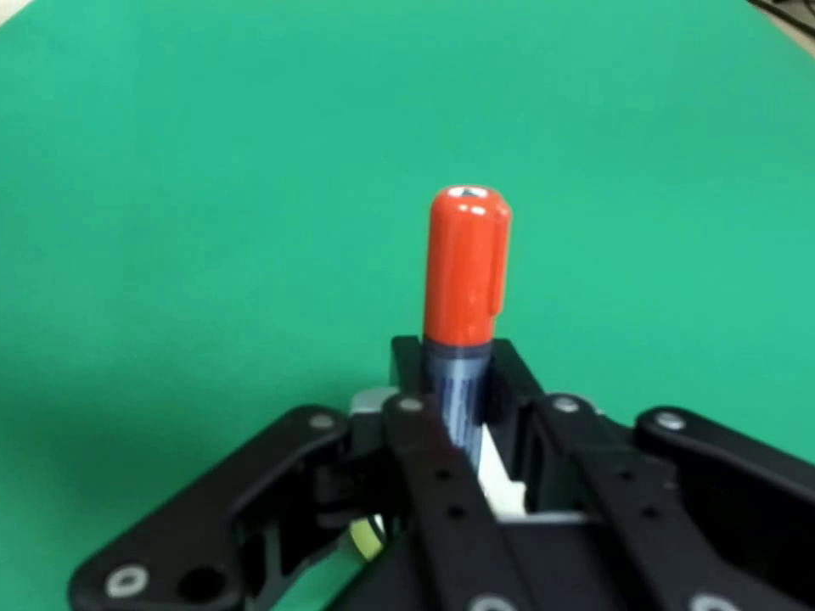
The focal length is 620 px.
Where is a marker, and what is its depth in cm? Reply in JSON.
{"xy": [470, 210], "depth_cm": 14.0}
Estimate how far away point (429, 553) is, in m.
0.079
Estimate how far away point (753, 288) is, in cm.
42.9
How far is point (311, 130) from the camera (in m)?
0.435
